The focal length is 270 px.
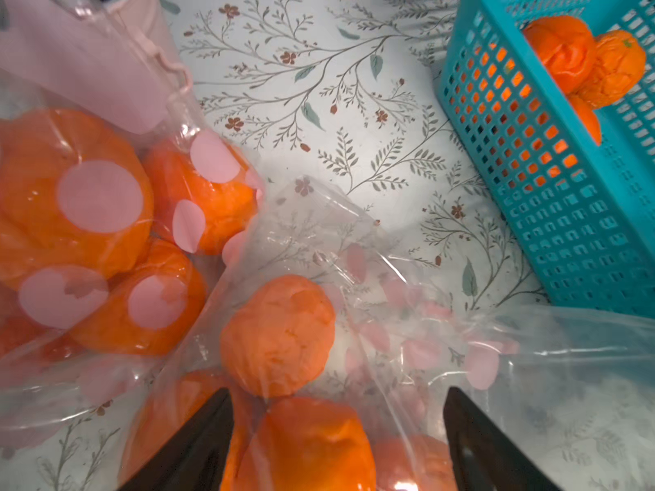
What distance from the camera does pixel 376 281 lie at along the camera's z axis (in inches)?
8.76

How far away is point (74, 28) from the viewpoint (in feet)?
0.322

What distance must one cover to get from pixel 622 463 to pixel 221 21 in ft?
1.646

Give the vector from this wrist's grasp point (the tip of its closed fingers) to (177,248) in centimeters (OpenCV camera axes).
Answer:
(-8.1, -4.9, 5.1)

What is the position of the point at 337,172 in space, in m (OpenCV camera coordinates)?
(0.009, -0.061, 0.245)

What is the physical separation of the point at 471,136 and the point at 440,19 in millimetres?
170

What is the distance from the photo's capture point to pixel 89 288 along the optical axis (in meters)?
0.116

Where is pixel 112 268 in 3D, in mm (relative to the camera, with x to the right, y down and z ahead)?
(-92, 9, 122)

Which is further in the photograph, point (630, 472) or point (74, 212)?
point (630, 472)

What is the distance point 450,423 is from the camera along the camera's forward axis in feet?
0.291

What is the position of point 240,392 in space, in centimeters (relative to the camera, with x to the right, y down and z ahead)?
(-4.6, 7.5, 15.1)

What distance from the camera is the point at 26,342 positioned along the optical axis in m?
0.111

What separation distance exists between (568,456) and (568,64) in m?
0.305

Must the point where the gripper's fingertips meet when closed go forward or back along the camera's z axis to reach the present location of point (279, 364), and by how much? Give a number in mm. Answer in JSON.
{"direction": "forward", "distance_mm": 56}

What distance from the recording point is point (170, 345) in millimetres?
150

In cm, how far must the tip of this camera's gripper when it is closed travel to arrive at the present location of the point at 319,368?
7.0

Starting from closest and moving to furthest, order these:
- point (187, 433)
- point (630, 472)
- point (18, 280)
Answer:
point (187, 433)
point (18, 280)
point (630, 472)

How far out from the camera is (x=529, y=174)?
202 millimetres

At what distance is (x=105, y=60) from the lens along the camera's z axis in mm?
107

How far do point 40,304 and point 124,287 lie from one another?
2.7 cm

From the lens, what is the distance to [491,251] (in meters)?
0.244

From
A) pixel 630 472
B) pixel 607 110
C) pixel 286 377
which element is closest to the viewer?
pixel 286 377

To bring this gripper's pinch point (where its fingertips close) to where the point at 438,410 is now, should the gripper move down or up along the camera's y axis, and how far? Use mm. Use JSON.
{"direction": "down", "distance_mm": 64}

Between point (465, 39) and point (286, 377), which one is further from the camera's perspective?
point (465, 39)

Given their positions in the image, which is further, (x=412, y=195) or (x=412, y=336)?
(x=412, y=195)

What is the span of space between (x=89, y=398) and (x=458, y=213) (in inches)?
10.90

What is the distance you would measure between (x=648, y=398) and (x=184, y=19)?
20.77 inches
